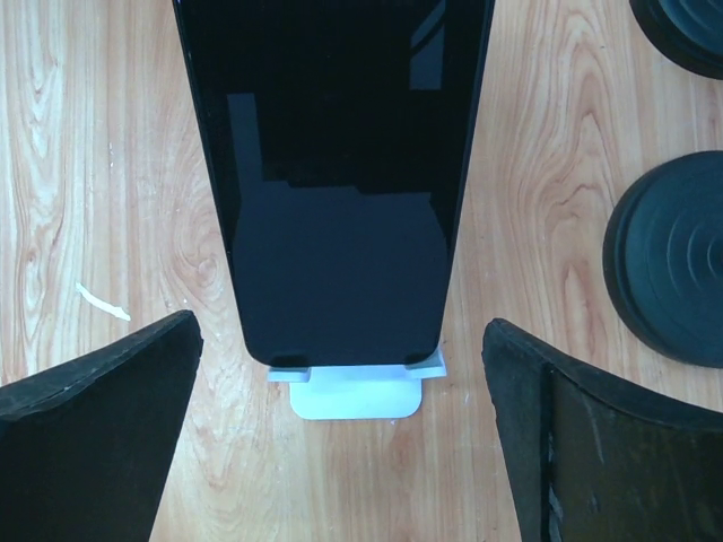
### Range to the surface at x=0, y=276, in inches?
About 10 in.

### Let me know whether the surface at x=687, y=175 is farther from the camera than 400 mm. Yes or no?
No

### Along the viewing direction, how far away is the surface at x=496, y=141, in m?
The depth is 0.26 m.

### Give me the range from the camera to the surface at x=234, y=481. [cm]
That's 25 cm.

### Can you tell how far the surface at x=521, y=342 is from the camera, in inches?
About 5 in from the camera.

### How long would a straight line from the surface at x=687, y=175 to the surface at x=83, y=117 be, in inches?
Straight line: 12 in.

